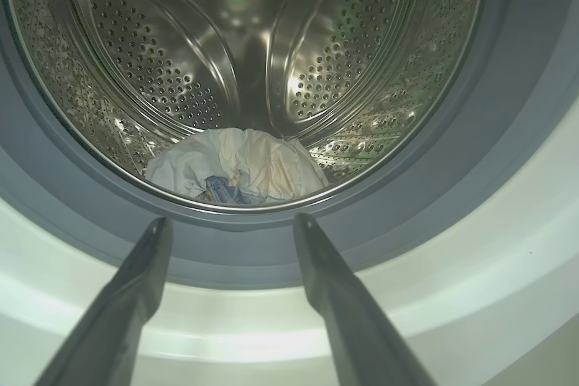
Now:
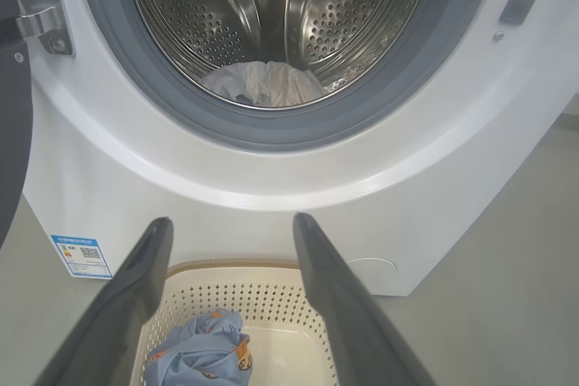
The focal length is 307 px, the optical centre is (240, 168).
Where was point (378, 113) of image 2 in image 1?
[406, 242]
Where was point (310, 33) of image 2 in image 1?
[296, 88]
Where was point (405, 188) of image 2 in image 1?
[441, 330]
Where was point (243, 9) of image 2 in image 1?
[214, 64]
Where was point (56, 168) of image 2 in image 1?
out of view
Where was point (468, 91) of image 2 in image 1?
[540, 213]
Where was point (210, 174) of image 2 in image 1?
[161, 317]
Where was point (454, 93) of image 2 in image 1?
[519, 215]
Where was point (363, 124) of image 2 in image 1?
[385, 255]
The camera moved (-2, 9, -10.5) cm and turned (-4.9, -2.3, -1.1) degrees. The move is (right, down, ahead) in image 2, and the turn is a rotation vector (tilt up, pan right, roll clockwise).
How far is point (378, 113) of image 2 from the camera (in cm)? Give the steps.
Same point in image 1: (406, 242)
Lens distortion: small
Without the rotation = (406, 242) rotated by (4.9, 2.3, 1.1) degrees = (418, 219)
Disparity in y = 219 - 113 = 106 px
Pixels from centre = 219 - 168 = 51 px
Depth = (focal length × move down - pixels from centre × move ahead) / disparity = (307 × 9 - 51 × (-10.5)) / 106 = (2763 - (-535.5)) / 106 = 3298.5 / 106 = 31.1 cm
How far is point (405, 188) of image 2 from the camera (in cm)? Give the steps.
Same point in image 1: (441, 330)
Lens distortion: small
Without the rotation = (441, 330) rotated by (4.9, 2.3, 1.1) degrees = (447, 305)
Disparity in y = 305 - 188 = 117 px
Pixels from centre = 305 - 168 = 137 px
Depth = (focal length × move down - pixels from centre × move ahead) / disparity = (307 × 9 - 137 × (-10.5)) / 117 = (2763 - (-1438.5)) / 117 = 4201.5 / 117 = 35.9 cm
